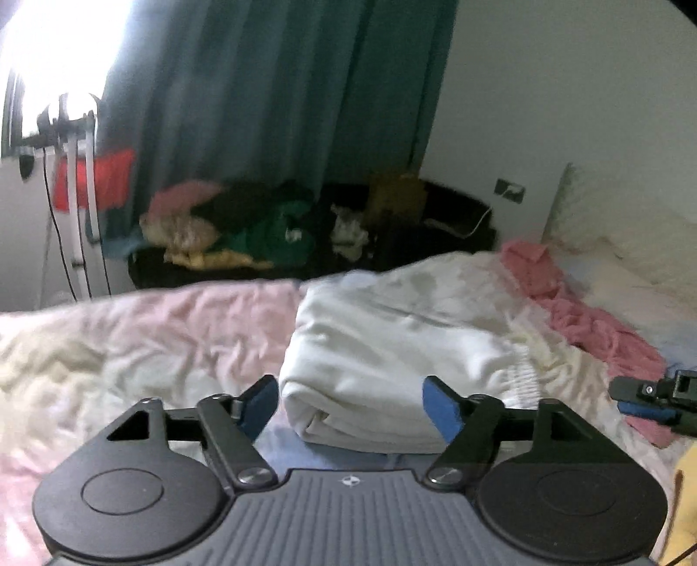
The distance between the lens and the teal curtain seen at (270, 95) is 1.20 metres.
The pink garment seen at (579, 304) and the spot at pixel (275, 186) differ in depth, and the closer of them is the pink garment seen at (579, 304).
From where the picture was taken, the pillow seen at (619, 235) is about 1.06 metres away.
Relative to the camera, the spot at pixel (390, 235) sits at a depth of 1.34 metres.
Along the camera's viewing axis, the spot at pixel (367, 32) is 1.21 metres out.
